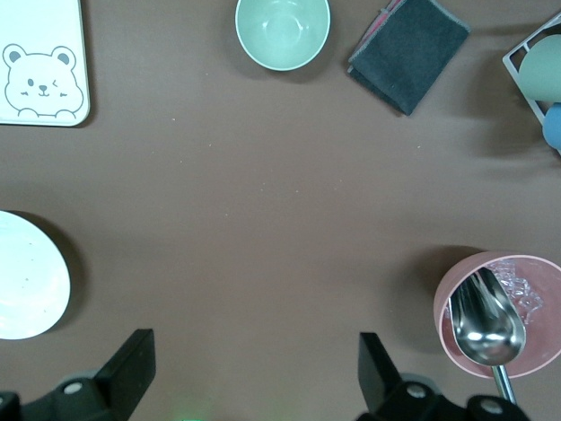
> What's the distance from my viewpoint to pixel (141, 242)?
Approximately 57.3 cm.
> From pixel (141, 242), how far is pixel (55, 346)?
Approximately 26.8 cm.
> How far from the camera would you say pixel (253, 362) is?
Approximately 62.4 cm.
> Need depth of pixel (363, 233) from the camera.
Approximately 56.3 cm.
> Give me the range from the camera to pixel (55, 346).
Approximately 62.3 cm.
